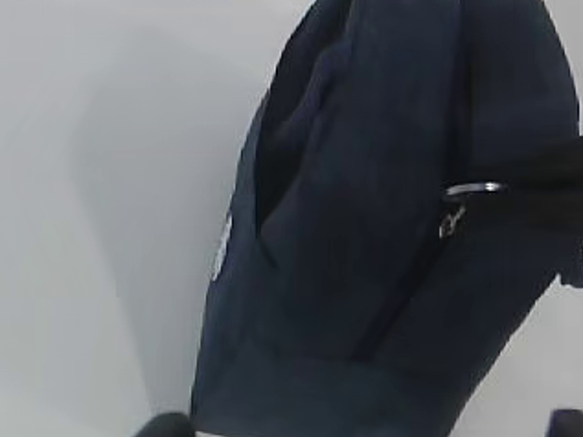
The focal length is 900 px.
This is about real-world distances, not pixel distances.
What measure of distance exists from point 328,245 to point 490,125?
0.070 m

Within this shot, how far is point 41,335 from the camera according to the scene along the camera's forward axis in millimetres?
463

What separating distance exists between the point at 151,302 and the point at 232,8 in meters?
0.246

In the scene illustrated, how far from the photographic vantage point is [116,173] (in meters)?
0.532

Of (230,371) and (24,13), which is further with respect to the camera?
(24,13)

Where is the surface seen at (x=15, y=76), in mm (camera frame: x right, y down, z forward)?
(-163, -84, 554)

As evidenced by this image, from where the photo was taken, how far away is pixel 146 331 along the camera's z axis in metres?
0.479

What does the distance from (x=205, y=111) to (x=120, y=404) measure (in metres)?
0.205

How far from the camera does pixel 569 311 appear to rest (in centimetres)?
56.4

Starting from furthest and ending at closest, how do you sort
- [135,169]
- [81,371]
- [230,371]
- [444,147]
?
[135,169]
[81,371]
[230,371]
[444,147]

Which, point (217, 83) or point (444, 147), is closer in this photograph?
point (444, 147)

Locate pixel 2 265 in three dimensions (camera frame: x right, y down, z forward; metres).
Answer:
(-0.148, 0.024, 0.479)

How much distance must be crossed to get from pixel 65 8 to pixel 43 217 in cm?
16.4

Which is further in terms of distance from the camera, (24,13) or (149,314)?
(24,13)

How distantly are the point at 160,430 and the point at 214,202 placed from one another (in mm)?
430

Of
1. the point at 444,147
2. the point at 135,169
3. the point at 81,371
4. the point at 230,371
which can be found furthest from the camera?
the point at 135,169

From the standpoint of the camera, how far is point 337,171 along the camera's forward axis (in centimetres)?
30.2

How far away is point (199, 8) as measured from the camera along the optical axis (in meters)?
0.629

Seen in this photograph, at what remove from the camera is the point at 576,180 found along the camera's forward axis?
0.893ft

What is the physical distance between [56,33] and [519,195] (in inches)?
15.13

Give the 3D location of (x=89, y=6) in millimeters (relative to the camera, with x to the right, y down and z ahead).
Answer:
(-130, -138, 603)

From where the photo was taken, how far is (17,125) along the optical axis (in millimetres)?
533

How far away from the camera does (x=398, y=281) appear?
12.87 inches
